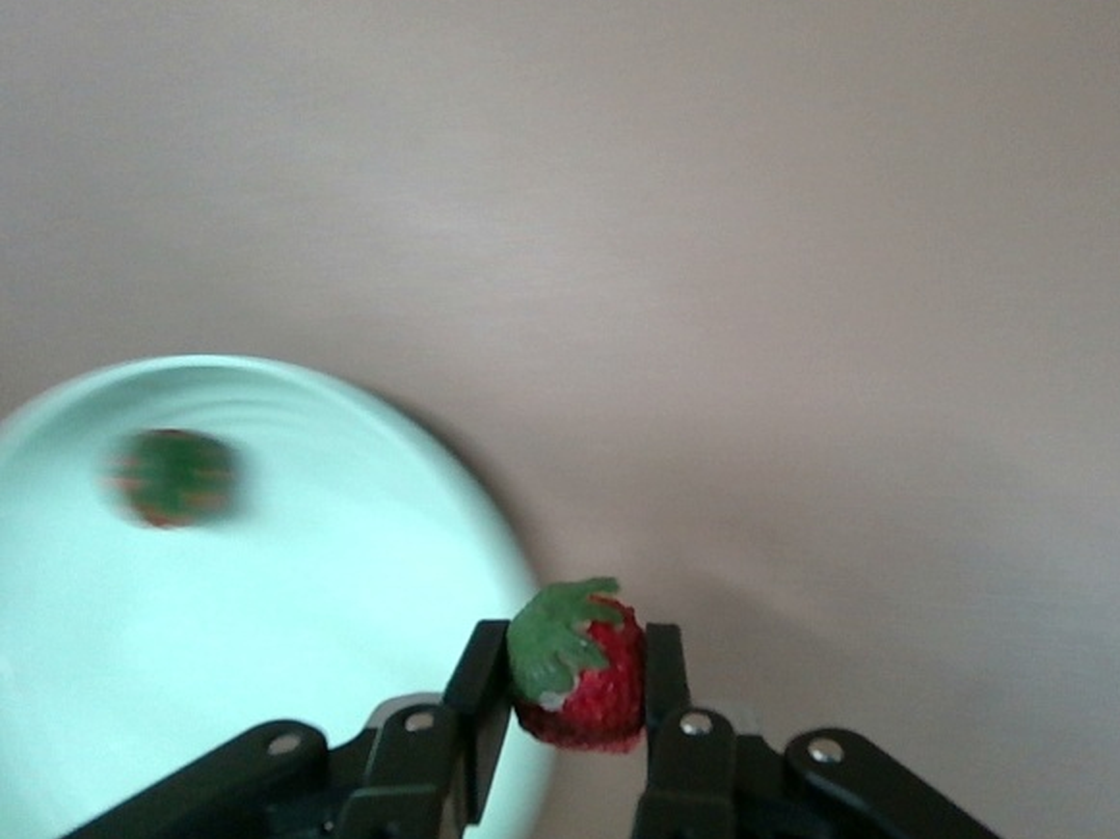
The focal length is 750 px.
Does the right side of the frame lie nearer to the plate at pixel [332, 596] than the left side does? No.
Would the plate at pixel [332, 596] be cut away before the middle if you cropped the photo bit by bit from its right side? No.
